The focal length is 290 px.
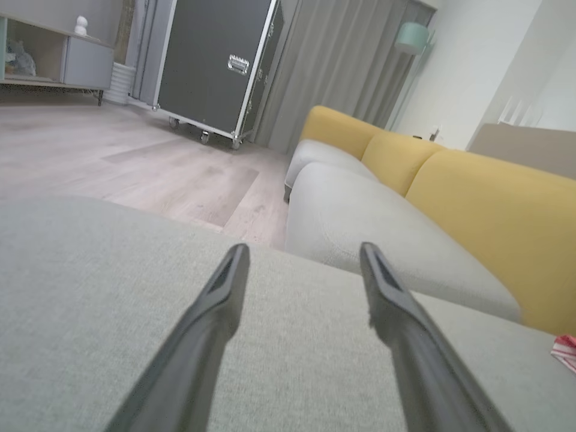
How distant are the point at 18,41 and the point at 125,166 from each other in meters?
1.309

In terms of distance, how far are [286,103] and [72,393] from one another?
11.476ft

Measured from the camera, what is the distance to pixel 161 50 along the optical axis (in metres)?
3.118

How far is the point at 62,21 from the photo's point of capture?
2.196 m

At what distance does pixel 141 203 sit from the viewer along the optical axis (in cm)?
119.8

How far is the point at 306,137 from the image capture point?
9.036 ft

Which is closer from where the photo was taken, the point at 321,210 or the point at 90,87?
the point at 321,210

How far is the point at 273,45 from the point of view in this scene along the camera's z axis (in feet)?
8.909

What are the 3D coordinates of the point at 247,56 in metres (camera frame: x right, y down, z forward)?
(-0.305, -1.204, 2.272)

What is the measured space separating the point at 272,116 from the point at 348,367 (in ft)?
11.268

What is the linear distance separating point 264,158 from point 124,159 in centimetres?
143.2

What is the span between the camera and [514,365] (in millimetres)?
322

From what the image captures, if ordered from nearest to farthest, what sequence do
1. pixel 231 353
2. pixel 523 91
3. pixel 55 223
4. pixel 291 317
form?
pixel 231 353 < pixel 291 317 < pixel 55 223 < pixel 523 91

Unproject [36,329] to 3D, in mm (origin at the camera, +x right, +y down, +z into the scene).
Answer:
(-167, 75, 193)

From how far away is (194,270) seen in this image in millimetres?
307

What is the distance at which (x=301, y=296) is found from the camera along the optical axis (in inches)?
12.72

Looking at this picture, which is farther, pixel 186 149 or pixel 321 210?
pixel 186 149

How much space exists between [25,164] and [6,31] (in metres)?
0.906

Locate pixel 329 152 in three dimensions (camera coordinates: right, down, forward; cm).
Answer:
(29.8, -46.2, 213.6)

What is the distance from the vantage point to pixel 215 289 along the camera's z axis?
83 mm

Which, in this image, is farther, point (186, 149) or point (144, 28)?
point (144, 28)

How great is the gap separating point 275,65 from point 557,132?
2.767 meters

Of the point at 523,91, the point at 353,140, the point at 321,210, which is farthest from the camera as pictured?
the point at 353,140
